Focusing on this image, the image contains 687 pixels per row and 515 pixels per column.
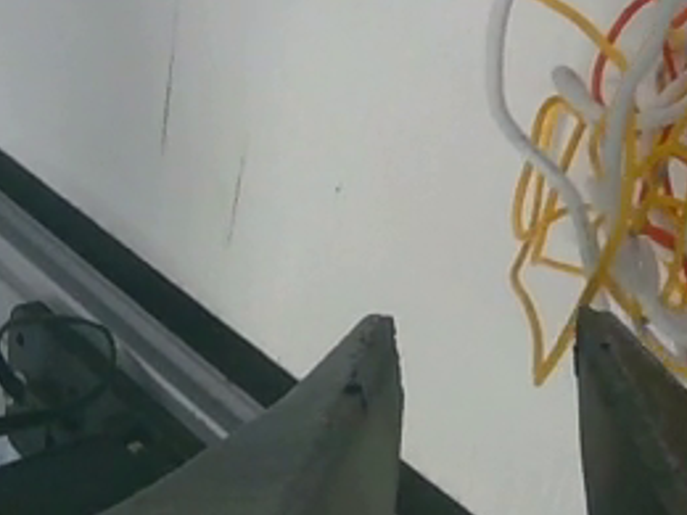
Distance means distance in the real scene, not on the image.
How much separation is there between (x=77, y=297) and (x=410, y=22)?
20.6cm

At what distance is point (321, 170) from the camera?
30.0cm

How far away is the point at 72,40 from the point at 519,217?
20.6 centimetres

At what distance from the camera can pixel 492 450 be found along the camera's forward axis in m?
0.272

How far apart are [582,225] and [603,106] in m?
0.027

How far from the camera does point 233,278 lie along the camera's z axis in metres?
0.341

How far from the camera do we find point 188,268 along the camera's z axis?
1.173 feet

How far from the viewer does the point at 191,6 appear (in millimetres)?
330

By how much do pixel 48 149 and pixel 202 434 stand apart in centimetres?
12.9

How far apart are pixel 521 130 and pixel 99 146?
19.4 centimetres

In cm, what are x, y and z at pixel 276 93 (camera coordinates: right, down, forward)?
(-1.9, -4.8, 30.8)

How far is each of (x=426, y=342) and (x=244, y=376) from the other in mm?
88

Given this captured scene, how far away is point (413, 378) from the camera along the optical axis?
0.289 m

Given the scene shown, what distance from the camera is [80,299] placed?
0.414m

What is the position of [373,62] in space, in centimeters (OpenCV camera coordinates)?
(0.9, -5.2, 27.6)

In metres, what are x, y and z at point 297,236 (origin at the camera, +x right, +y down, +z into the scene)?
(-0.013, -0.007, 0.313)

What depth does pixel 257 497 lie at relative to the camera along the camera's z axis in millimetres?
86

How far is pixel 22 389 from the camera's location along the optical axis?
1.417 feet
